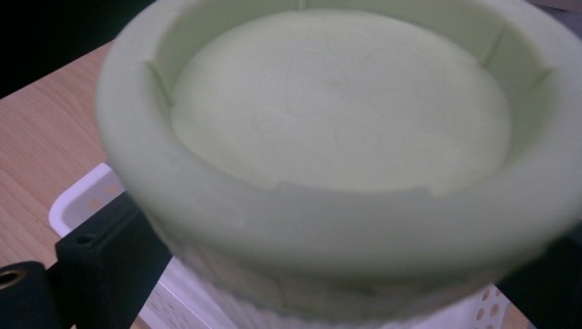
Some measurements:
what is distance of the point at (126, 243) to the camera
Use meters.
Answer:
Approx. 0.067 meters.
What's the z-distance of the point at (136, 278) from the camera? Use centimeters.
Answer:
Approx. 7.1 centimeters.
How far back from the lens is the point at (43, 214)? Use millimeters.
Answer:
Approx. 265 millimeters.
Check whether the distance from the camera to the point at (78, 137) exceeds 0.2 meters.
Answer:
Yes.
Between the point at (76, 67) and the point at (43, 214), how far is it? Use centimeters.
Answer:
Approx. 23.3 centimeters.
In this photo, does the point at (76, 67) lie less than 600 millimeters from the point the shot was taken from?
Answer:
Yes.
